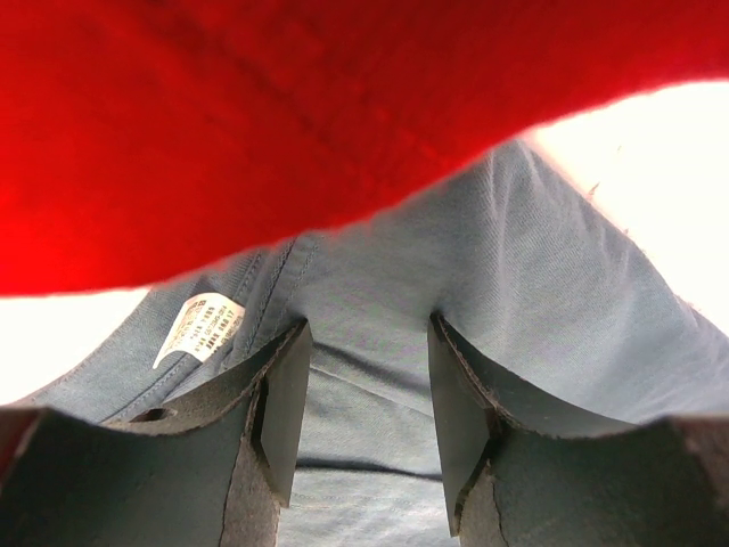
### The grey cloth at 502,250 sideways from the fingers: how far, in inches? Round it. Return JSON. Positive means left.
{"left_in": -2}

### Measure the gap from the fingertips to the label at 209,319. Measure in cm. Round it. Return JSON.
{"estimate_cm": 5}

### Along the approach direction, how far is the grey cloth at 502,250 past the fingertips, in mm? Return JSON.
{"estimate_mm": 18}

